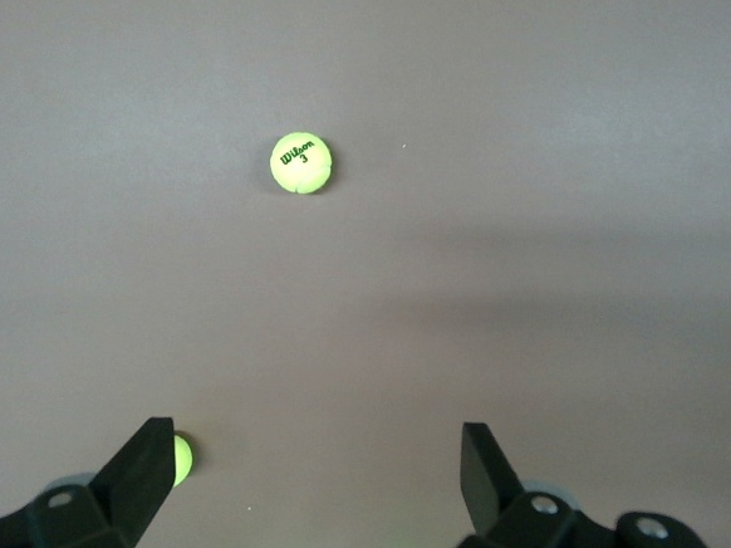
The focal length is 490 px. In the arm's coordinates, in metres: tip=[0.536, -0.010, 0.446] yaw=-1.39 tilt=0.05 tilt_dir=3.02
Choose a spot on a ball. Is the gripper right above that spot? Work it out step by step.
Ball: pixel (300, 165)
Going straight down, the gripper lands at: (347, 264)
Gap right in the picture ≈ -0.047 m
Gap up in the picture ≈ 0.118 m
Picture right, in the arm's axes = (cos(yaw), sin(yaw)) = (cos(-1.39), sin(-1.39)) = (0.180, -0.984)
Picture up, in the arm's axes = (-sin(yaw), cos(yaw)) = (0.984, 0.180)
Move = gap right × picture right + gap up × picture up = -0.047 × (0.180, -0.984) + 0.118 × (0.984, 0.180) = (0.108, 0.067) m
Goal = tip + move = (0.536, -0.010) + (0.108, 0.067) = (0.644, 0.057) m
Distance to move = √(0.108² + 0.067²) = 0.127 m
Lined up (within 0.02 m)? 0.127 ≥ 0.02, so no
